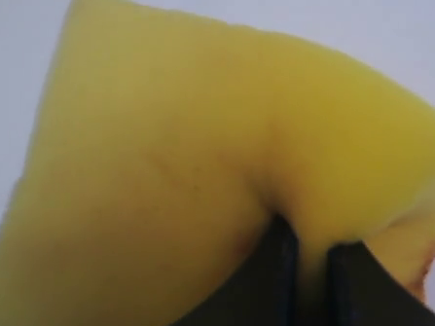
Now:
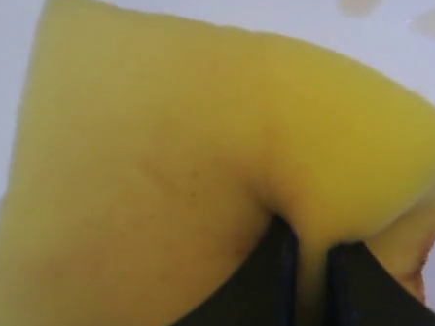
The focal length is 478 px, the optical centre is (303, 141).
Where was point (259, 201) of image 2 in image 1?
moved
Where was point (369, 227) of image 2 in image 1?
moved
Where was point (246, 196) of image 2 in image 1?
moved
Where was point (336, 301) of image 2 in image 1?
on the gripper
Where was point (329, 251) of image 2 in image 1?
on the gripper
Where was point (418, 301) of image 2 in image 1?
on the gripper
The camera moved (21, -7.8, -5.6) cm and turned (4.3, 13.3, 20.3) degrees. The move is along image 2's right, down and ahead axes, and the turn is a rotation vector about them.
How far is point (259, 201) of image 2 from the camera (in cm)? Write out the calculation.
Match in image 1: it moved, so can't triangulate
Estimated depth ≈ 12.7 cm
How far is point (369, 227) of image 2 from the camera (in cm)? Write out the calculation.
Match in image 1: it moved, so can't triangulate
Estimated depth ≈ 11.6 cm
